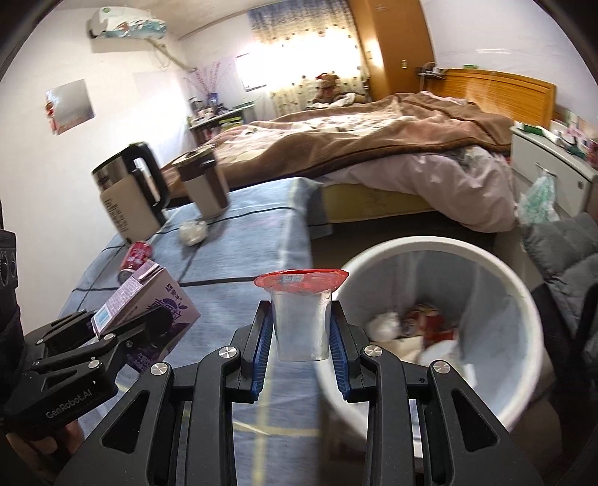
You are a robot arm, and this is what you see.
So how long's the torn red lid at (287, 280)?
43 mm.

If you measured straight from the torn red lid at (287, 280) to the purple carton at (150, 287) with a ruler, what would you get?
95 mm.

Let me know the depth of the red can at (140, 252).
335 mm.

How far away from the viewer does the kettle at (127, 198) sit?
402 mm.

